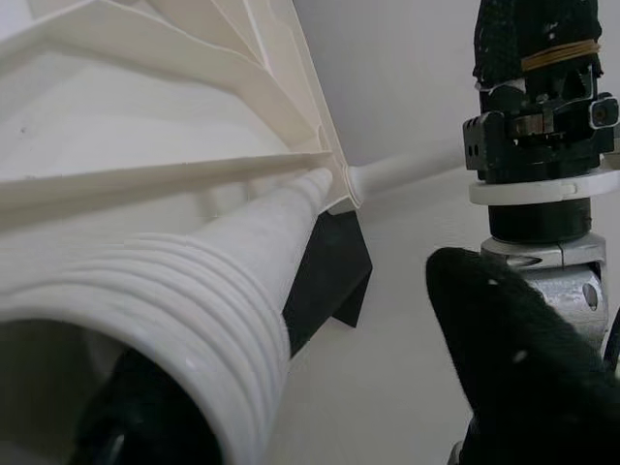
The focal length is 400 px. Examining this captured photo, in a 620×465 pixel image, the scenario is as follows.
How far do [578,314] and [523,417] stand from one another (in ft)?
0.477

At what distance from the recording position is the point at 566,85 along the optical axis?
16.8cm

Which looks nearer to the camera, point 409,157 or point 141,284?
point 141,284

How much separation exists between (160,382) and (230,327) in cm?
2.2

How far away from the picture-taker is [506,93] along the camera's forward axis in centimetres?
18.7

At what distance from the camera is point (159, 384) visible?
7.2 cm

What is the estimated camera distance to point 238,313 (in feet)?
0.317

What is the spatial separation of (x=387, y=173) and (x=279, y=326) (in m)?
0.374

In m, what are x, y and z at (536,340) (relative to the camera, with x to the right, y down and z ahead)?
(0.037, 0.018, 0.067)

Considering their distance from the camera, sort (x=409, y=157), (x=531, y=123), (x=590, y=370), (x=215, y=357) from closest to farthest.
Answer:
(x=590, y=370)
(x=215, y=357)
(x=531, y=123)
(x=409, y=157)

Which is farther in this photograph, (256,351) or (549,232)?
(549,232)

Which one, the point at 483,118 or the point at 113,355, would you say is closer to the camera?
the point at 113,355

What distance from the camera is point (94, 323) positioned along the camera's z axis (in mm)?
75

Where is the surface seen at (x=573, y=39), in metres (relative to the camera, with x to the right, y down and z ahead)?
(0.106, -0.080, 0.162)

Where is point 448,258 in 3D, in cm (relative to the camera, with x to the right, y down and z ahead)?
(3.1, 0.6, 9.3)

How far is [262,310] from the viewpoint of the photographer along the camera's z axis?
0.347 feet

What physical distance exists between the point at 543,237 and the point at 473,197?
3.8cm

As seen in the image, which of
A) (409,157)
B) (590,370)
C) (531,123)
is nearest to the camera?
(590,370)

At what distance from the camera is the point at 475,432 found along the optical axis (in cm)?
6.8

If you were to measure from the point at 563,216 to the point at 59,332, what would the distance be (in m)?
0.201

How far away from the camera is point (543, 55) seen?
17.1cm

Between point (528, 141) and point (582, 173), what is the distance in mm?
26

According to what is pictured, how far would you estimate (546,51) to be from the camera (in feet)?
0.556
